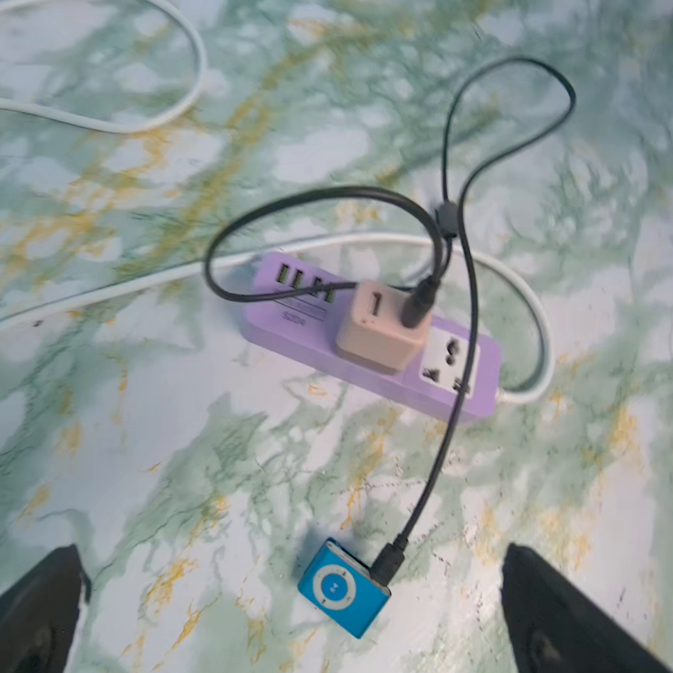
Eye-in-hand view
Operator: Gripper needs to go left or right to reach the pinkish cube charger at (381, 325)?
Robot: right
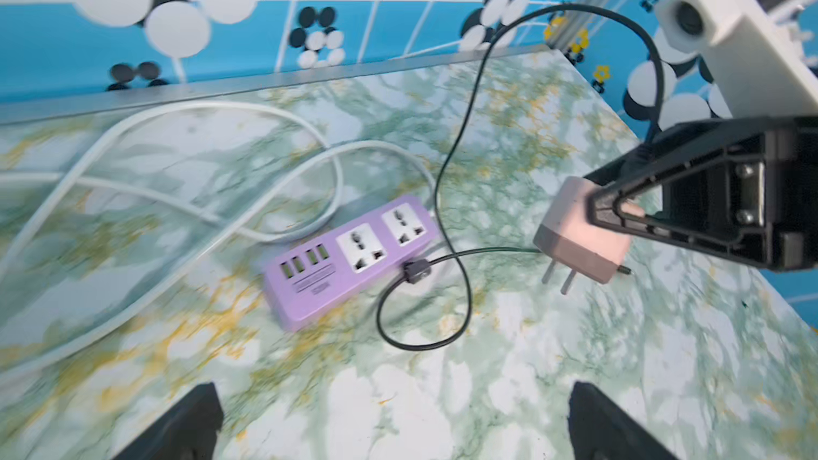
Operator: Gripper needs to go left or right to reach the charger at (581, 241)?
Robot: right
